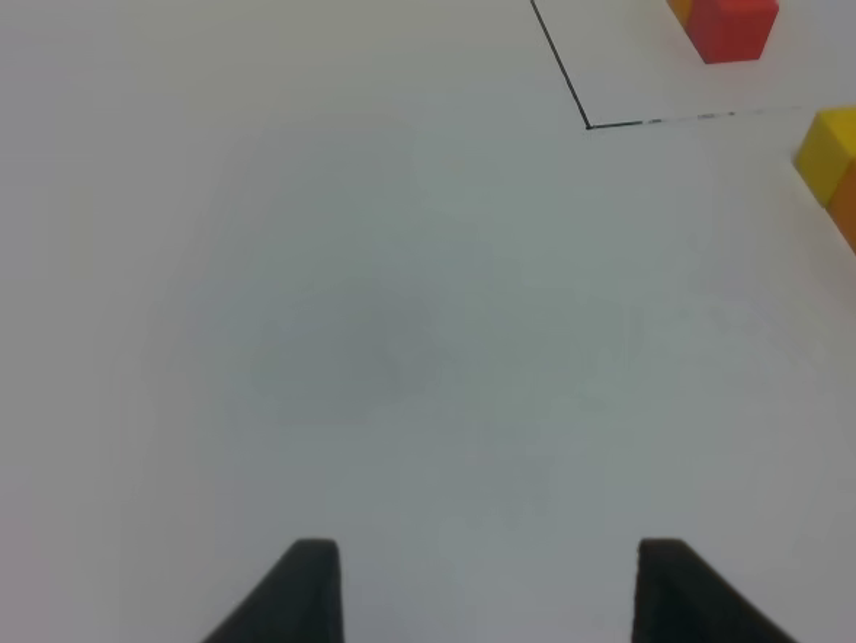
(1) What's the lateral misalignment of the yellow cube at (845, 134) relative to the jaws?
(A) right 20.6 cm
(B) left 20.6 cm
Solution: A
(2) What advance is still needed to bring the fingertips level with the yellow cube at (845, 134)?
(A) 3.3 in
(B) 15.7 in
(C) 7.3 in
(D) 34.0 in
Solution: B
